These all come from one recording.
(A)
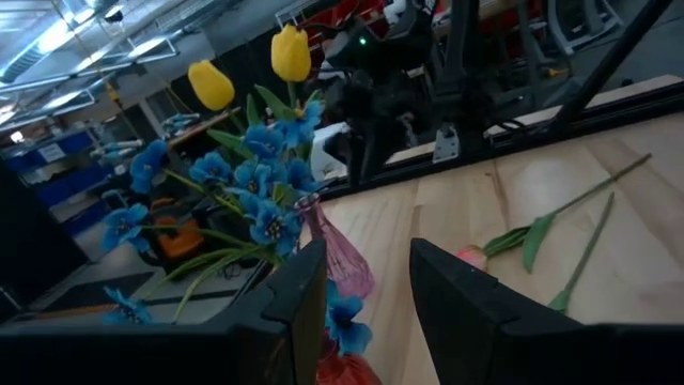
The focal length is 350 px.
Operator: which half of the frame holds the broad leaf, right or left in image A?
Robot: right
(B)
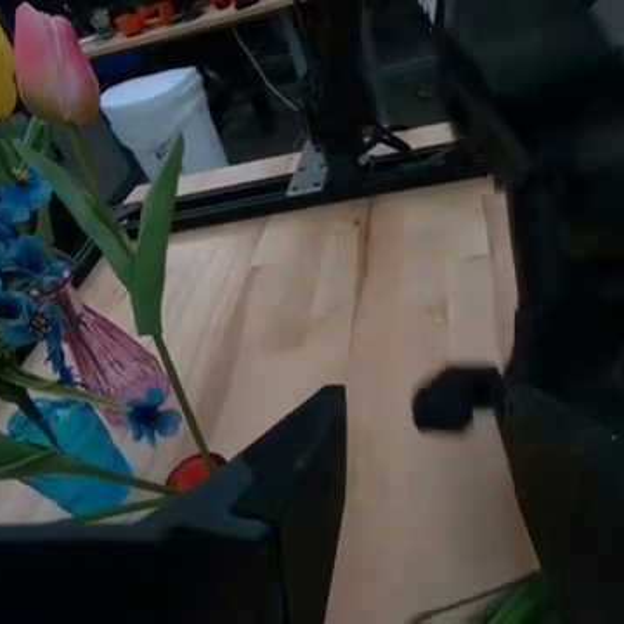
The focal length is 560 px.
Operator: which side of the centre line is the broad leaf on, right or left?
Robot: left
